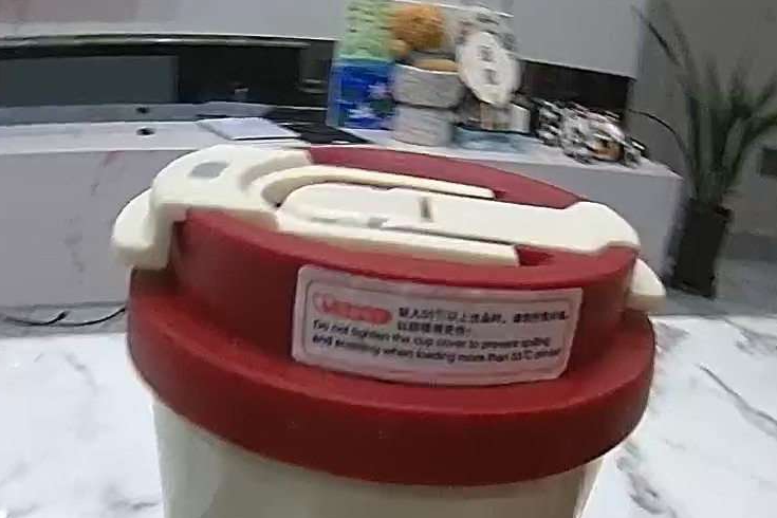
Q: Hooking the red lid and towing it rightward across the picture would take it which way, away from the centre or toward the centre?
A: Toward the centre.
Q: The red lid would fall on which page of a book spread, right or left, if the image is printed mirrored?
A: Right.
